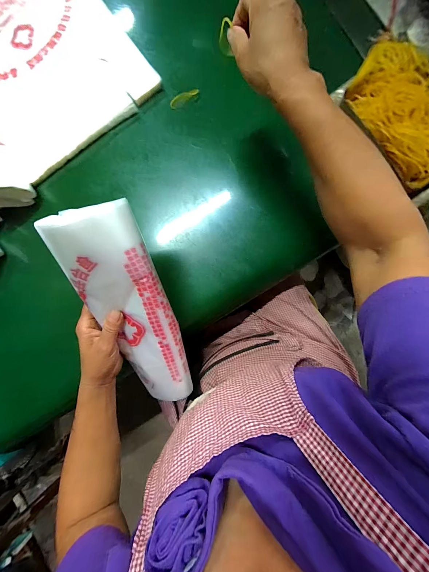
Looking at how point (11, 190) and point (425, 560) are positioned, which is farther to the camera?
point (11, 190)

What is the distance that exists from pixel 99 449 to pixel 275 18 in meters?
0.53

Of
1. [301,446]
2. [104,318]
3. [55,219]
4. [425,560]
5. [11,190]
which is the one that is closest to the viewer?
[425,560]

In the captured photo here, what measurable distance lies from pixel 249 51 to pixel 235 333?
447mm

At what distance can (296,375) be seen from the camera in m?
0.26

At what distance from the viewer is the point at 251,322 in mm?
506

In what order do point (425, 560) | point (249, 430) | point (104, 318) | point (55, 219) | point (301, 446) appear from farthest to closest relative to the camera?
point (104, 318), point (55, 219), point (249, 430), point (301, 446), point (425, 560)

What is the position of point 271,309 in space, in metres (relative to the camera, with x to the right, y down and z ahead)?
(0.120, 0.050, 0.490)

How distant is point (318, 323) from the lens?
477 millimetres

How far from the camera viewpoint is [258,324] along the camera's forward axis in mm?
499

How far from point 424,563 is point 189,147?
0.51m

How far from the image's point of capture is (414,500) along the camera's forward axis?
0.13m

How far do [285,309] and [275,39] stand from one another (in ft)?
1.30

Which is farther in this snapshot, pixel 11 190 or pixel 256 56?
pixel 11 190

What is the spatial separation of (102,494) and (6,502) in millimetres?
1101

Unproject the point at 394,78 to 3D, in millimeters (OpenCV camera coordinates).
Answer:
(228, -264, 295)

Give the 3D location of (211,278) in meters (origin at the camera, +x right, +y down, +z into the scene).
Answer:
(-0.005, -0.013, 0.400)

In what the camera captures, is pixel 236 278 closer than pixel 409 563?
No

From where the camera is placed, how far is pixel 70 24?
41.9cm

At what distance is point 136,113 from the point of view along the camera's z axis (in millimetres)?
416

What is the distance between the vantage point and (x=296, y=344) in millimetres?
415

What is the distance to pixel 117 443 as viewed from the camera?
0.34 metres

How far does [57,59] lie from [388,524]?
0.73 meters
